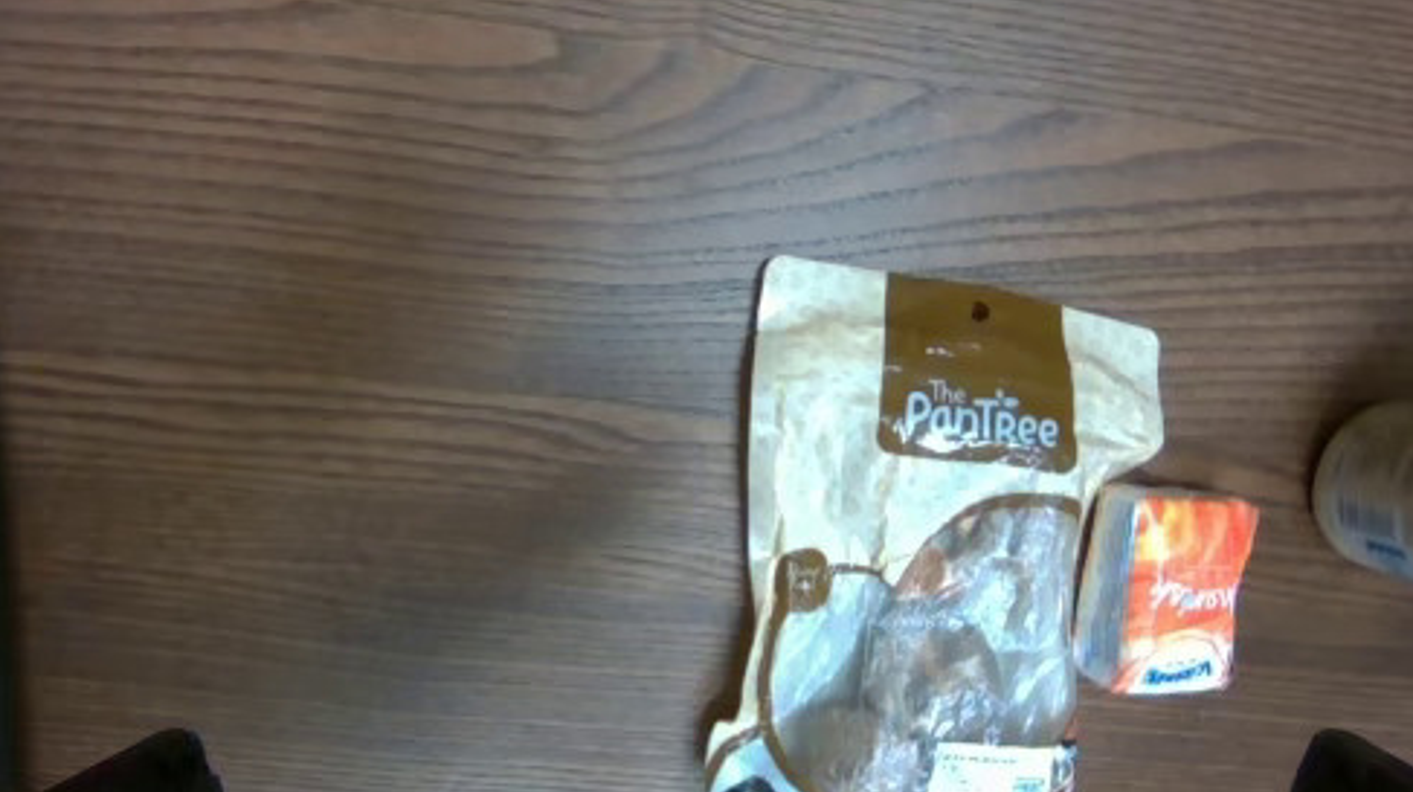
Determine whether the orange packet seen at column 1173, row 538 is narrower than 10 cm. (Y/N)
Y.
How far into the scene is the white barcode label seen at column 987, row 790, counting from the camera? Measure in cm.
Somewhere near 33.5 cm.
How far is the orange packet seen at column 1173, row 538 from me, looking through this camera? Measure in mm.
333 mm, roughly.
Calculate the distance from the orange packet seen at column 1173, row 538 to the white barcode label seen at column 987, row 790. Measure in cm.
I'd say 11.1 cm.
